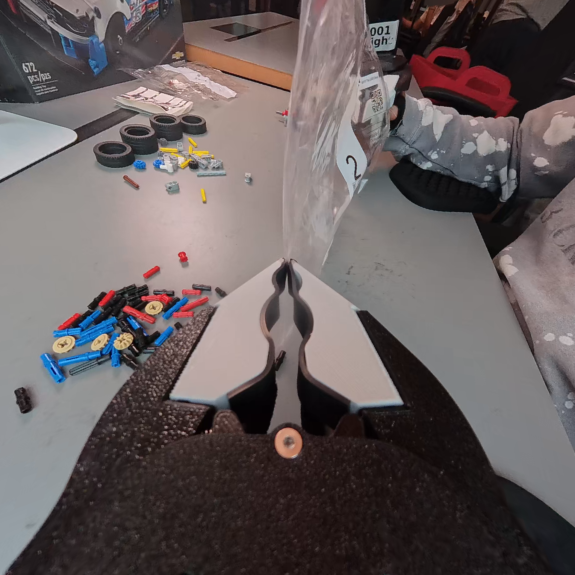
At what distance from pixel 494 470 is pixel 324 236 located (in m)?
0.205

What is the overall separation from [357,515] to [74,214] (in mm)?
331

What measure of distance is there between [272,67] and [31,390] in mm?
774

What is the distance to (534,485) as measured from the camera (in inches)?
6.68

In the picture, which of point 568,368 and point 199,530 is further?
point 568,368

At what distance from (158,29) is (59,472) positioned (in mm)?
741

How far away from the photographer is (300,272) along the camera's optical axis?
120mm

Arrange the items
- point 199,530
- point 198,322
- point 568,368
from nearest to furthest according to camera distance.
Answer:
point 199,530 < point 198,322 < point 568,368

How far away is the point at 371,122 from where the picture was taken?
203mm

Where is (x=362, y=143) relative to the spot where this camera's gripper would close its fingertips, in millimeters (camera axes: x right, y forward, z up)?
(59, 36, 98)

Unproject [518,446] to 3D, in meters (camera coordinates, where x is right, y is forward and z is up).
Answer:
(0.177, 0.185, -0.122)

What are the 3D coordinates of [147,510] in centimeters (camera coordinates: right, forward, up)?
(-2.5, 4.2, -3.9)

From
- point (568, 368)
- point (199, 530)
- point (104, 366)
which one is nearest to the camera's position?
point (199, 530)

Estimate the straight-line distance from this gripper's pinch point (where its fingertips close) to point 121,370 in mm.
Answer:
139

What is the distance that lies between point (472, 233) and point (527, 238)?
0.200 feet

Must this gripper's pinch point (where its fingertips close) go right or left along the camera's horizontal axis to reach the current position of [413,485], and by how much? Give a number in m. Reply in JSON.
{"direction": "right", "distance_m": 0.024}

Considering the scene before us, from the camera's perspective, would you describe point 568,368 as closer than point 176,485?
No

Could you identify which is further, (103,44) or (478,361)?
(103,44)

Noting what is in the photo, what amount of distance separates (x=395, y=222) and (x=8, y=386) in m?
0.411

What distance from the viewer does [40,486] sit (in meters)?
0.129

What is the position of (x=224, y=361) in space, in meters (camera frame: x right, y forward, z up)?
(-0.019, 0.075, -0.023)

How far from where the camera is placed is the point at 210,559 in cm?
3.8

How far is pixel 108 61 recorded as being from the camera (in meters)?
0.436

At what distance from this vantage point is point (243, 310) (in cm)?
9.5

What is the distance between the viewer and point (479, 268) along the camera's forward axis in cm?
31.1

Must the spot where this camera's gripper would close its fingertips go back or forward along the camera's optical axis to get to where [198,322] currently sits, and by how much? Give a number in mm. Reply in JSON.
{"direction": "back", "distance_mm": 63}

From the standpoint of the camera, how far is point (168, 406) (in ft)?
0.205
